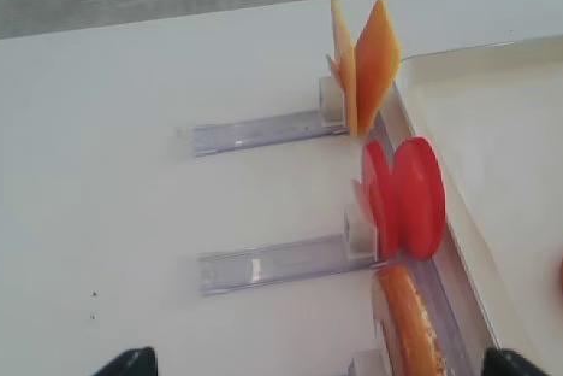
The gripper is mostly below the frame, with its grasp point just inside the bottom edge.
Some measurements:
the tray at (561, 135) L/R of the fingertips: right
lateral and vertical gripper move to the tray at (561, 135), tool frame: 8.4 in right; 1.4 in down
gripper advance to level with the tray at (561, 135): 15.5 in
